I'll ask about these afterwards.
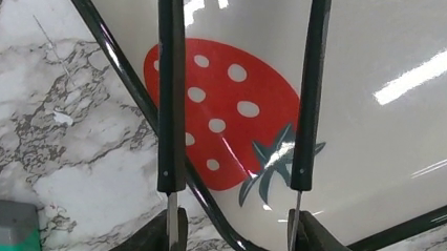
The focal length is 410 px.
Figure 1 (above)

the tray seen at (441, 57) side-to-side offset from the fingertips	Right 85 mm
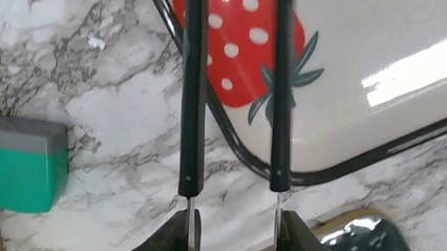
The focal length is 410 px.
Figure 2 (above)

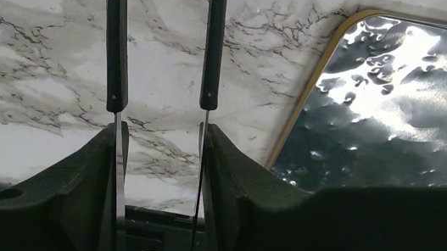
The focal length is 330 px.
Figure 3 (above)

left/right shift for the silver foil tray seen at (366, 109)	Right 148 mm
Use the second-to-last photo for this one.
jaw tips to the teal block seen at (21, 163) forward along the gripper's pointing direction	62 mm
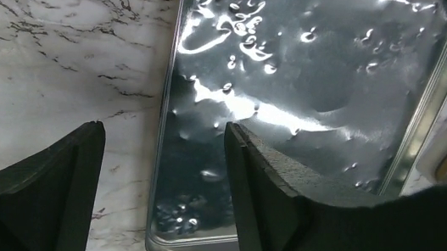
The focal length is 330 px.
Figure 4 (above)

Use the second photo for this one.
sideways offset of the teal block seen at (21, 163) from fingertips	Left 119 mm
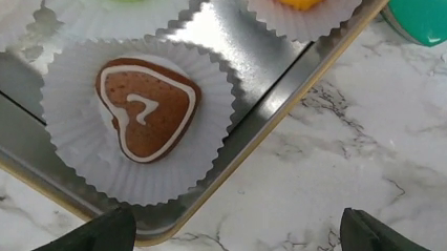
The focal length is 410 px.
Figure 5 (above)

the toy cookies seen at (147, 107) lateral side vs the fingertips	Left
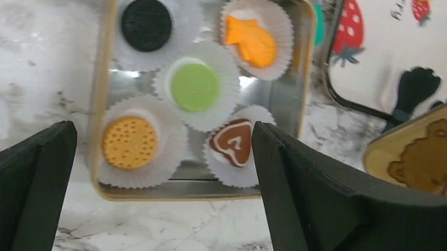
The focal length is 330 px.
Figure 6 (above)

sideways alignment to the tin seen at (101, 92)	Left 50 mm
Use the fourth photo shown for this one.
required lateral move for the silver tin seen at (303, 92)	Right
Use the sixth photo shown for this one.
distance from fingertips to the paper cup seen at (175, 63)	166 mm
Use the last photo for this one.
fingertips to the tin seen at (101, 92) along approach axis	75 mm
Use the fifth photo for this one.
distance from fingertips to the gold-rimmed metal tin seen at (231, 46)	91 mm
